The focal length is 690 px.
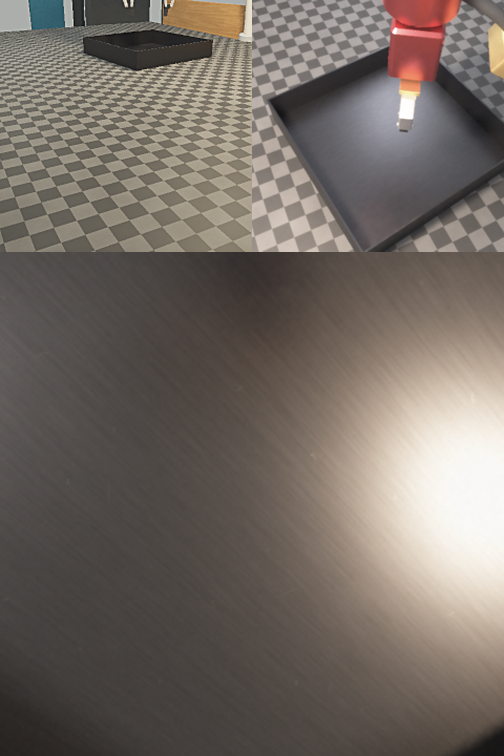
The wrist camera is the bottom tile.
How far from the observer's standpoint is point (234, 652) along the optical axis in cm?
23.3

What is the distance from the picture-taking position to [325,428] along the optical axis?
7.84 inches

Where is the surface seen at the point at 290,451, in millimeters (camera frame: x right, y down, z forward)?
(11, -15, 202)

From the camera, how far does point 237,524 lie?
8.37 inches

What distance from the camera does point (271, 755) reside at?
25.2cm

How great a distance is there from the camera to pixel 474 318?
18.6 cm

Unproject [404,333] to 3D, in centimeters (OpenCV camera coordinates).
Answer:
(4.1, -4.6, 18.8)

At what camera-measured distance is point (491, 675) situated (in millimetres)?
236

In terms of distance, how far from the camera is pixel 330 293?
0.18 metres

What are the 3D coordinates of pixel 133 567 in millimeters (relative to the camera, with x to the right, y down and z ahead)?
(-37, 20, 219)

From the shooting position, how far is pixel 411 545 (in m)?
0.21

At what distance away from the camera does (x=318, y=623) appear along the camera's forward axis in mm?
228
